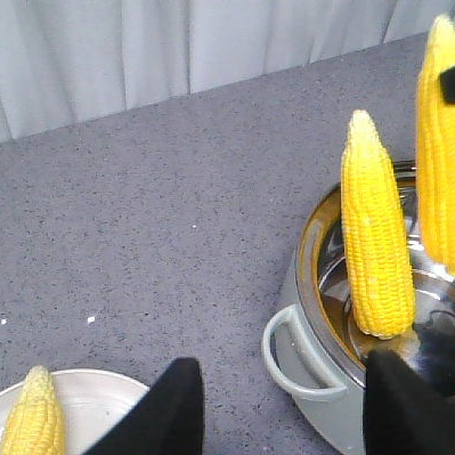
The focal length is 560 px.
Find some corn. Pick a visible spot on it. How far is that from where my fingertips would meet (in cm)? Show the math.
Where the fingertips would meet: at (285, 395), depth ≈ 12.0 cm
Corn: at (33, 439), depth ≈ 38.9 cm
Ahead = object depth - fingertip depth = 38.9 - 12.0 = 26.9 cm
Right of the fingertips ≈ -17.2 cm
Down from the fingertips ≈ 9.6 cm
Straight-line distance = √(ahead² + right² + down²) = √(26.9² + (-17.2)² + 9.6²) = 33.3 cm
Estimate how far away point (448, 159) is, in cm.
38.7
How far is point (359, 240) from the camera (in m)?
0.42
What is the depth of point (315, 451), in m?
0.46
